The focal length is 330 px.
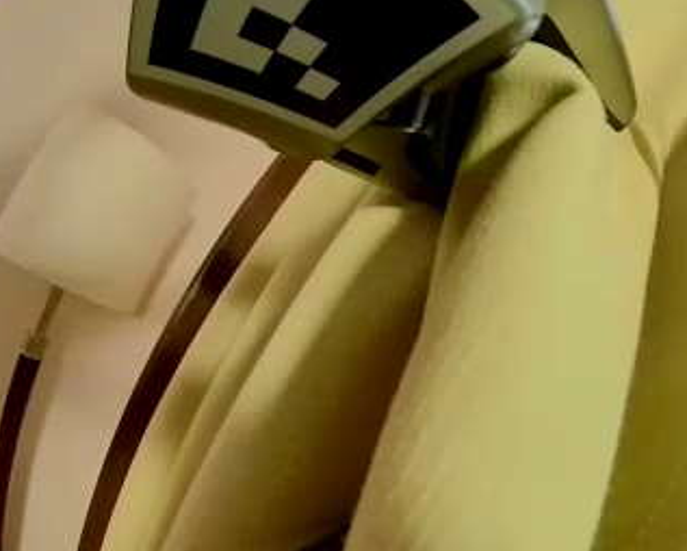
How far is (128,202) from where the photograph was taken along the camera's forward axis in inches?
26.46

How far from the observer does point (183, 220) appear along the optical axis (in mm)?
839

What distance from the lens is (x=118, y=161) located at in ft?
2.093

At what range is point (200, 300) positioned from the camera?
55.9 centimetres

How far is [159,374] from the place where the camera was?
520 mm

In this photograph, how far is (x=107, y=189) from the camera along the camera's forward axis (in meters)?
0.630

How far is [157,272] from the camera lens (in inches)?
31.61

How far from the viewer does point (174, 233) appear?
2.718ft

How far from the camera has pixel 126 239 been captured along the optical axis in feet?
2.262
